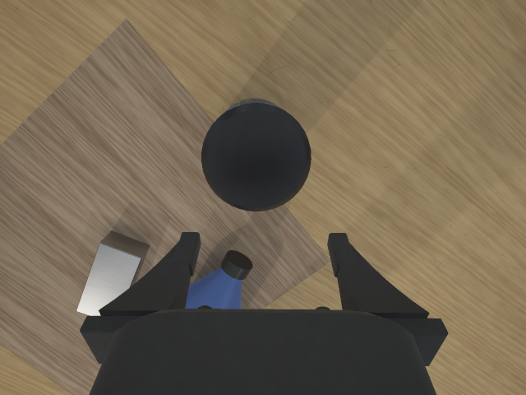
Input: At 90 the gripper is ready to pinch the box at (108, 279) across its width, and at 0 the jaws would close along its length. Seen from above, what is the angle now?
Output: 65°.
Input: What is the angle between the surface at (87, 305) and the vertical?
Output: 90°.
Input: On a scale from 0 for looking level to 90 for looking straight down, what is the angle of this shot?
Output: 71°.
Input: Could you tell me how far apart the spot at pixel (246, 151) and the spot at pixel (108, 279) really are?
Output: 22.1 centimetres.
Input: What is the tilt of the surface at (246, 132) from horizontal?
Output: 0°.
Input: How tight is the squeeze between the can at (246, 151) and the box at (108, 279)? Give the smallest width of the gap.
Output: 12.6 centimetres.
